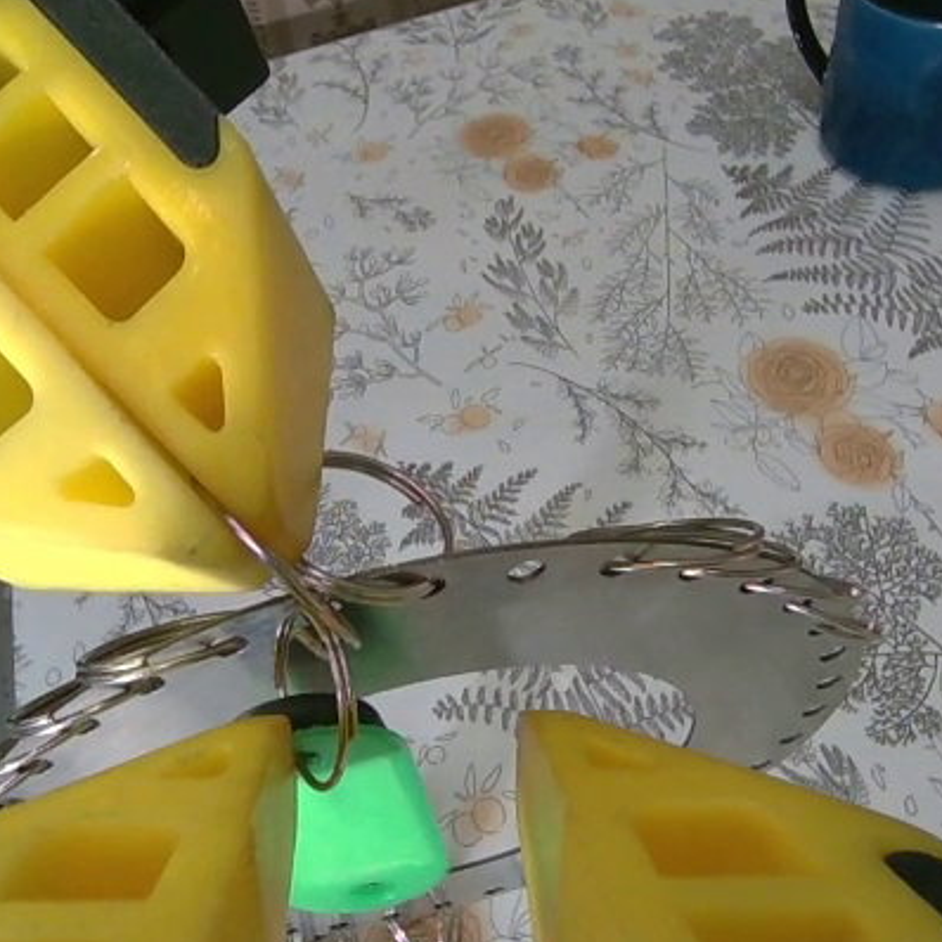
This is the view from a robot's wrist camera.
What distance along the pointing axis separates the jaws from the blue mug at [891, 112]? 345 millimetres
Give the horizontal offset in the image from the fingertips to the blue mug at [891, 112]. 218 millimetres to the right
